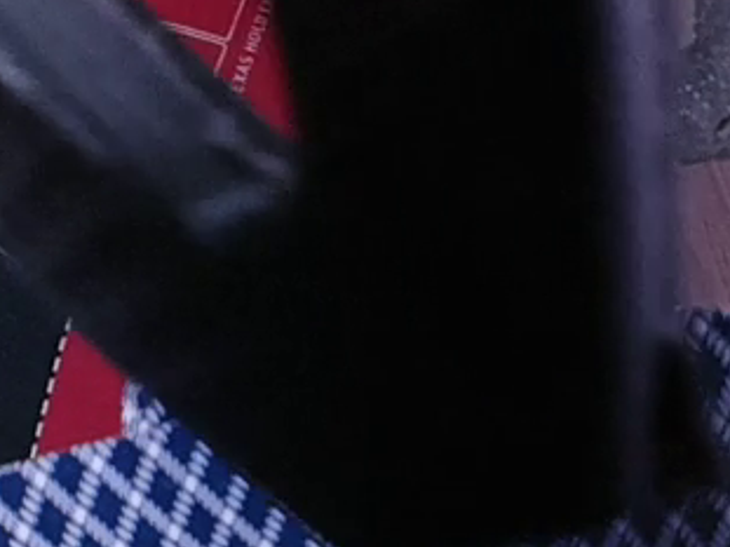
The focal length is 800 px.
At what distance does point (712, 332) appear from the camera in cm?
5.4

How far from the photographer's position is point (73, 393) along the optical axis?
25.6 centimetres

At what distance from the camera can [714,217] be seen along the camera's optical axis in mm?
395

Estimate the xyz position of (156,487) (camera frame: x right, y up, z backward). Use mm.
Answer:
(-15, -14, -53)

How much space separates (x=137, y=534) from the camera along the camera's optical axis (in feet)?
0.169

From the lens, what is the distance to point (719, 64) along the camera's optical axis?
3.89 inches

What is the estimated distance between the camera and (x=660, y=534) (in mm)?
51

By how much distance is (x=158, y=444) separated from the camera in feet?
0.175

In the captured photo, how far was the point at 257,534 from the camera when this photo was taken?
2.11 inches

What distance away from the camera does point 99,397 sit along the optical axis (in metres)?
0.258
